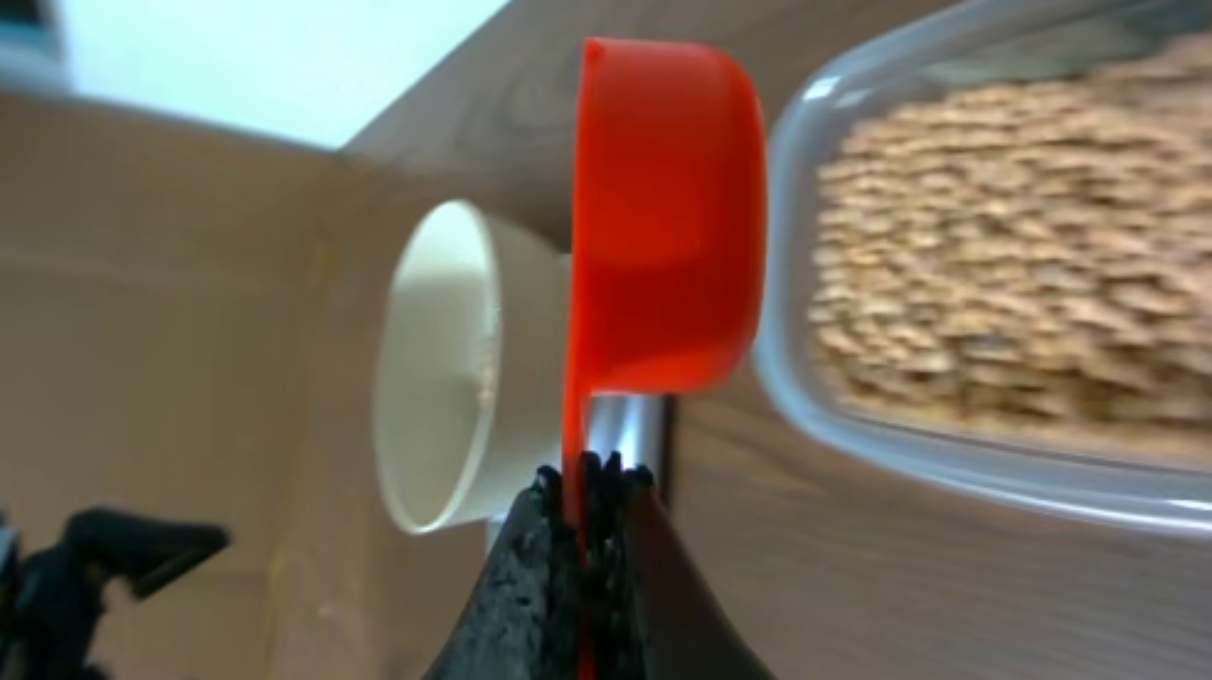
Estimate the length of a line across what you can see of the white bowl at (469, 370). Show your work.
True size ≈ 14.3 cm
Edge pixels: (459, 524), (480, 212)
Size in pixels = √((480 − 459)² + (524 − 212)²) = 313 px
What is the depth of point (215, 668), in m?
1.060
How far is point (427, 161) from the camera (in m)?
0.805
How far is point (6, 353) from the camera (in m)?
0.992
